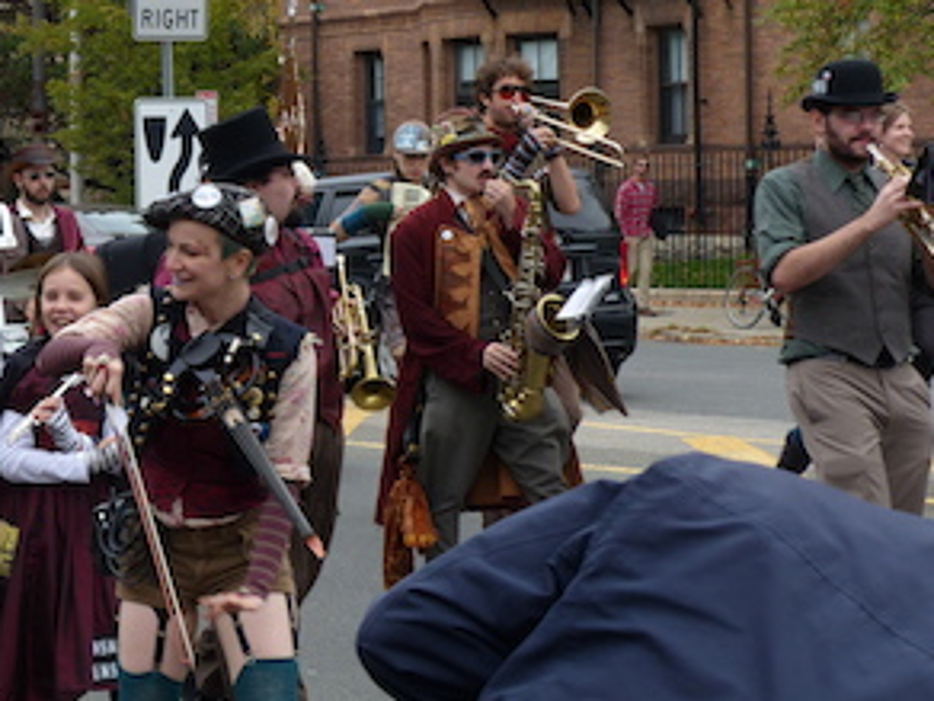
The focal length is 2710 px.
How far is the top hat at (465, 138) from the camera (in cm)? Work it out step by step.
Edge pixels: (433, 152), (496, 136)
Actual size ≈ 20.7 cm
Size in the image = √((496 − 433)² + (152 − 136)²) = 65 px
Depth = focal length × actual size ÷ size in the image = 2710 × 20.7 ÷ 65 = 863.0 cm
